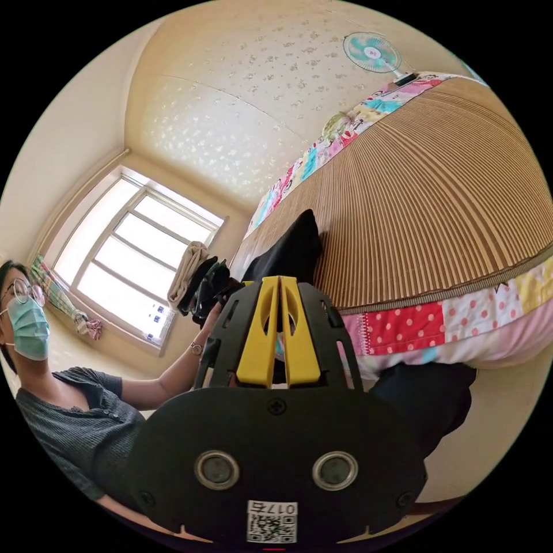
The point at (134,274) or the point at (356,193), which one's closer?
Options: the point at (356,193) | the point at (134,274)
the point at (356,193)
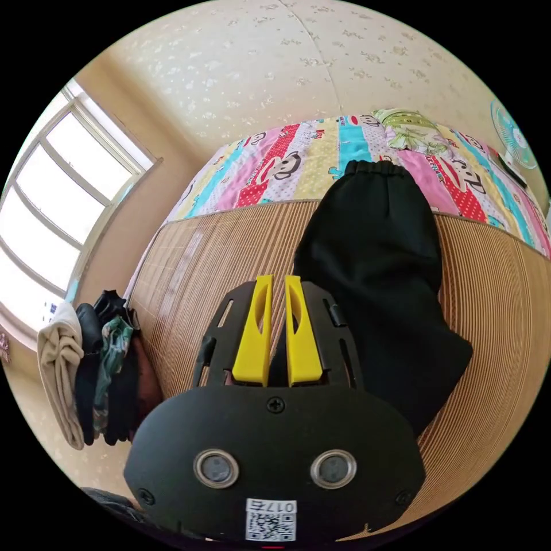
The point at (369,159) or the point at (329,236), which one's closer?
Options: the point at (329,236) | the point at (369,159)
the point at (329,236)
